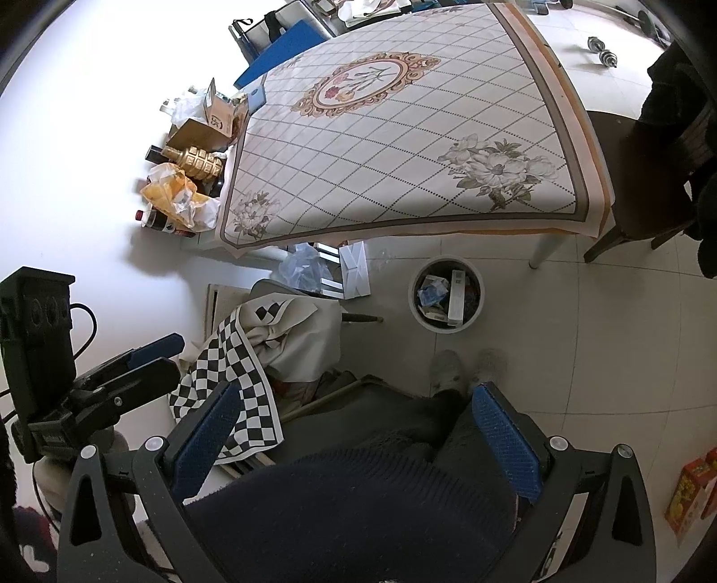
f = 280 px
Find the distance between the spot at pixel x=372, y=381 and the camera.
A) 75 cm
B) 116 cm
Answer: B
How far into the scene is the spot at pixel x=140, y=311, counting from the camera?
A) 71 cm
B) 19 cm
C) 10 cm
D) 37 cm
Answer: A
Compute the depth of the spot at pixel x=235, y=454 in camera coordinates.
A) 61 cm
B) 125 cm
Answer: A
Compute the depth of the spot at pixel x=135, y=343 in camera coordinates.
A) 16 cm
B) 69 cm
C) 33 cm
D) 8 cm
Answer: B
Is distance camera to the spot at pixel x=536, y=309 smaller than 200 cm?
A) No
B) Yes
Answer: B
